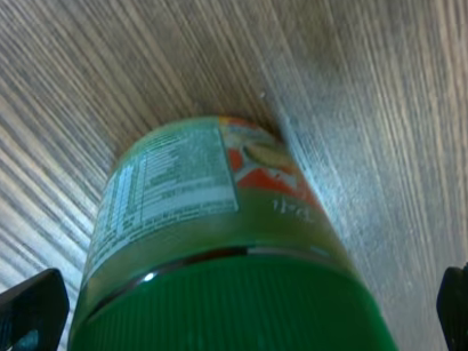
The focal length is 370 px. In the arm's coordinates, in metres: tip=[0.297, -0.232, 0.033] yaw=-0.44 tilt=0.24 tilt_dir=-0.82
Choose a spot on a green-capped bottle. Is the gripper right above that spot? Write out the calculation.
Green-capped bottle: pixel (208, 214)
Where the gripper would land: (223, 188)
Offset right in the picture ≈ -0.010 m
Offset up in the picture ≈ 0.028 m, ignoring height (the point only appears below the landing spot because of the viewpoint)
Picture right, in the arm's axes = (cos(yaw), sin(yaw)) = (cos(-0.44), sin(-0.44)) = (0.905, -0.426)
Picture up, in the arm's axes = (-sin(yaw), cos(yaw)) = (0.426, 0.905)
Move = offset right · picture right + offset up · picture up = -0.010 · (0.905, -0.426) + 0.028 · (0.426, 0.905) = (0.003, 0.030) m
New position = tip + move = (0.297, -0.232) + (0.003, 0.030) = (0.300, -0.202) m
Distance to move = √(0.003² + 0.030²) = 0.030 m
Lined up (within 0.02 m)? 0.030 ≥ 0.02, so no
